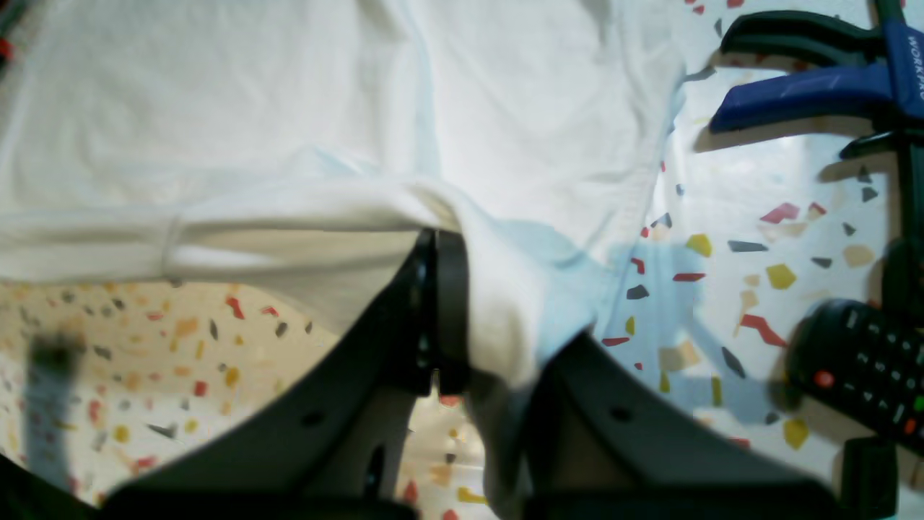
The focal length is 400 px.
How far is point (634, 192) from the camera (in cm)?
23.2
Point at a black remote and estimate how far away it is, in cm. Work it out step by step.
Pixel: (867, 367)
Edge pixels: (848, 414), (899, 323)
Size in pixels = √((899 - 848)² + (414 - 323)²) = 104 px
Real size ≈ 4.8 cm
Depth = focal length · real size / size in pixels = 400 · 4.8 / 104 = 18.5 cm
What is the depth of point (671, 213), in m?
0.23
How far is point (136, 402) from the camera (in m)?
0.27
